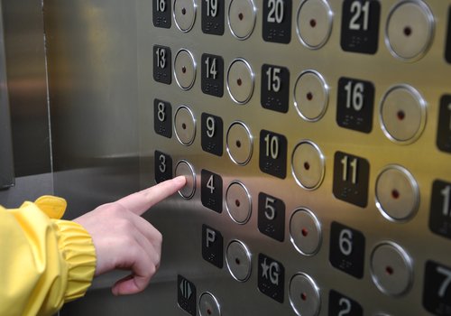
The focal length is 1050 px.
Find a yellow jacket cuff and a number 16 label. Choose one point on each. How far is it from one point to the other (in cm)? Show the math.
Yellow jacket cuff: at (76, 256), depth ≈ 74.6 cm
Number 16 label: at (355, 105), depth ≈ 68.3 cm
Gap in the image plane ≈ 21.8 cm
Depth gap = 74.6 - 68.3 = 6.3 cm
Straight-line distance = √(gap in the image plane² + depth gap²) = √(21.8² + 6.3²) = 22.7 cm
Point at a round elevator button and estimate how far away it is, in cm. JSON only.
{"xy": [402, 114], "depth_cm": 65.5}
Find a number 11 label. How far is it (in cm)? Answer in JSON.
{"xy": [351, 179], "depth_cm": 69.5}
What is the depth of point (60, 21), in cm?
101.4
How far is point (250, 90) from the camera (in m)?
0.775
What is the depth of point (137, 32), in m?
0.901
